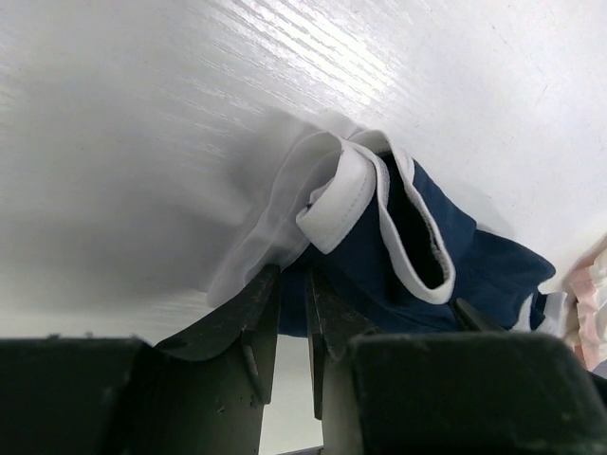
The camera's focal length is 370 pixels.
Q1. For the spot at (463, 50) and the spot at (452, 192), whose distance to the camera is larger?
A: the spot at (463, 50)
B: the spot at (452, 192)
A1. B

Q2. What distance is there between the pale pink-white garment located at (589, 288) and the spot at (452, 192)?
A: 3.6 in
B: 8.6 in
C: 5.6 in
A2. B

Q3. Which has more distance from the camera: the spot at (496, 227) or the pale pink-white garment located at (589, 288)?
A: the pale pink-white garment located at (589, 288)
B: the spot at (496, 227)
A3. A

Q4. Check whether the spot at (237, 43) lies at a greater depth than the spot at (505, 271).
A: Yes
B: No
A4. B

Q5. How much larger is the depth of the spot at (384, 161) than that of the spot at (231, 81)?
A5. 1.1 in

